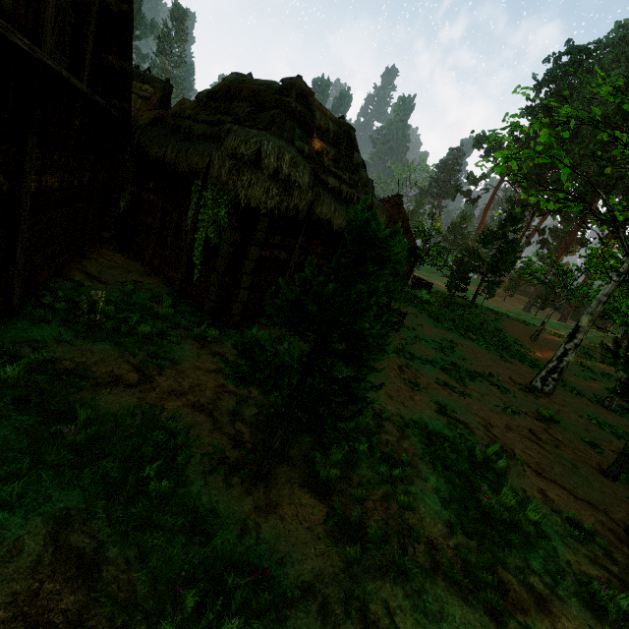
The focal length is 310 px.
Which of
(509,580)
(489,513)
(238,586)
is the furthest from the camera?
(489,513)

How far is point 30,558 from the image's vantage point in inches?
103

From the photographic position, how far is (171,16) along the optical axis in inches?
2776

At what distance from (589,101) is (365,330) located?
74.6 m

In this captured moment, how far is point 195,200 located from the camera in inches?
337

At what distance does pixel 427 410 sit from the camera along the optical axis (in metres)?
8.16

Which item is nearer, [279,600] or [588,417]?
[279,600]

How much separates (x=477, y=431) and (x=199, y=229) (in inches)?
359

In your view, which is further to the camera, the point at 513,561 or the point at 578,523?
the point at 578,523

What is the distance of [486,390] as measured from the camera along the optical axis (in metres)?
11.5

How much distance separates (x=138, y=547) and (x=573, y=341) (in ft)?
49.7

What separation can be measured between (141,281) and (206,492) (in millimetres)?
6992

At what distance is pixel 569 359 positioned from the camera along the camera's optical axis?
12430 mm

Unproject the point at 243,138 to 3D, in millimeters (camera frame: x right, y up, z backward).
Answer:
(-1574, 3898, -6949)

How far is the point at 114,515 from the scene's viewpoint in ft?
10.2

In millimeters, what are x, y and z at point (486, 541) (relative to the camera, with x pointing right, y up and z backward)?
(2524, -3334, -4629)

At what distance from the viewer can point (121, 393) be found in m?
4.65

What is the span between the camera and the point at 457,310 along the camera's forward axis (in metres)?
25.1

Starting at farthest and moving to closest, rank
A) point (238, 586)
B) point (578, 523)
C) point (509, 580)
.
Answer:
point (578, 523)
point (509, 580)
point (238, 586)

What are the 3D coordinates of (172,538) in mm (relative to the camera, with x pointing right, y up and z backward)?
(-1421, -2237, -3146)

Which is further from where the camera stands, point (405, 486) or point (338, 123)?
point (338, 123)

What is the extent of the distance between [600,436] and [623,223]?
40105 mm

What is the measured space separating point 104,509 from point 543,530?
6.55 m
